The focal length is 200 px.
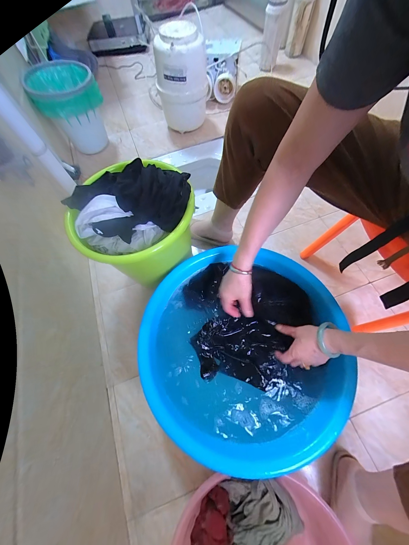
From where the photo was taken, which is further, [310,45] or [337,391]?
[310,45]

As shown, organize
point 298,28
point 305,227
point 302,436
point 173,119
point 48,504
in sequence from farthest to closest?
point 298,28, point 173,119, point 305,227, point 302,436, point 48,504

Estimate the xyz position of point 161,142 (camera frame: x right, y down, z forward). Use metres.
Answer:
(-0.224, -0.676, 1.036)

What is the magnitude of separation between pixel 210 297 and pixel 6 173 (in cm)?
58.1

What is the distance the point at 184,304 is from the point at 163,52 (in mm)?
960

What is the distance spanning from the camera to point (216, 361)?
504 millimetres

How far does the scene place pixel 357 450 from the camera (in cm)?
50.2

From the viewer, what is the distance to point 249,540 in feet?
1.38

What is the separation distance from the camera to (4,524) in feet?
0.87

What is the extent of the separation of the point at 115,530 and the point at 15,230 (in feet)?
2.33

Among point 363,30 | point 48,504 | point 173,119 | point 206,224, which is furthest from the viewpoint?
point 173,119

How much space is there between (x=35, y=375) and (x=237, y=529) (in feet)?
1.77

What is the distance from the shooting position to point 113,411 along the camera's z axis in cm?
56.9

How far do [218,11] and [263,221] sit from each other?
2.49 metres

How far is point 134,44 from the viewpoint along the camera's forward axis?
4.173 feet

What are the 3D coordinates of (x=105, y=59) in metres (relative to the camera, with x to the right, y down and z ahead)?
(-0.596, -1.281, 1.201)

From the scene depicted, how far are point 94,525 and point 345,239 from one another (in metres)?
1.03

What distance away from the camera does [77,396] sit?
1.542 feet

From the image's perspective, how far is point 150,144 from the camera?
3.381 feet

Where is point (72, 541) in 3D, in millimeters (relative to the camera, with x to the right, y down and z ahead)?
(-225, 457, 340)

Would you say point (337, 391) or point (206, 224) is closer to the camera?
point (337, 391)

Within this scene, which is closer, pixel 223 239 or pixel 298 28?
pixel 223 239

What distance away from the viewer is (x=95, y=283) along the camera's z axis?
0.73 metres
